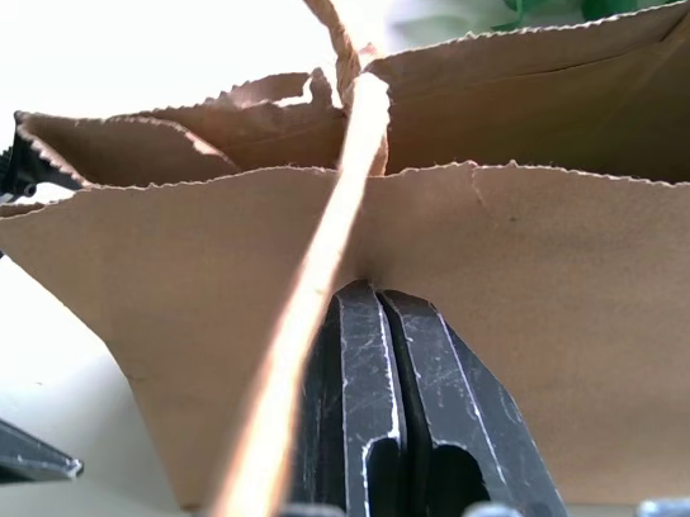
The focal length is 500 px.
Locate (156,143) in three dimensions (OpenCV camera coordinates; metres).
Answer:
(-0.042, -0.026, 0.110)

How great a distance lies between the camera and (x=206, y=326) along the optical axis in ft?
0.36

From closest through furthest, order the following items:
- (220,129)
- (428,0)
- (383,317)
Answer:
(383,317) < (220,129) < (428,0)

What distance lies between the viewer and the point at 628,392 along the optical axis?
4.63 inches

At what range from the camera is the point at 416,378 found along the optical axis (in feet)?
0.21

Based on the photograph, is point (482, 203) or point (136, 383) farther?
point (136, 383)

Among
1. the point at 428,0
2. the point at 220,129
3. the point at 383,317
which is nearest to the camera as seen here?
the point at 383,317

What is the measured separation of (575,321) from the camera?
104 mm

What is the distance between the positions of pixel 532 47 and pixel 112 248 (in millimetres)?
97

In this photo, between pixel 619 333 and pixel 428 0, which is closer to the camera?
pixel 619 333

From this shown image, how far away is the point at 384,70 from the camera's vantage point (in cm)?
10.4

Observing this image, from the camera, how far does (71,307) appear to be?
4.40 inches

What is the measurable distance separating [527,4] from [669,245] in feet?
1.09

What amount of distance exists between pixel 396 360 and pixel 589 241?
4.7 centimetres

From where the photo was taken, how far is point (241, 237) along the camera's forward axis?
9.6 cm

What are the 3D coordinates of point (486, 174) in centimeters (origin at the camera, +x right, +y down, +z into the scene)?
(2.4, -1.4, 8.5)

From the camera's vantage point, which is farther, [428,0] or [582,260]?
[428,0]

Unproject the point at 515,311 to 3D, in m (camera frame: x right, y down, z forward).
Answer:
(0.035, 0.011, 0.103)

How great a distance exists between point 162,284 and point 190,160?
0.093ft

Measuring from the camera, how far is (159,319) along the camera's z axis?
111 millimetres

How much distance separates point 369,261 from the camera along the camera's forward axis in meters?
0.10

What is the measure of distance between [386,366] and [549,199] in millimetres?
44
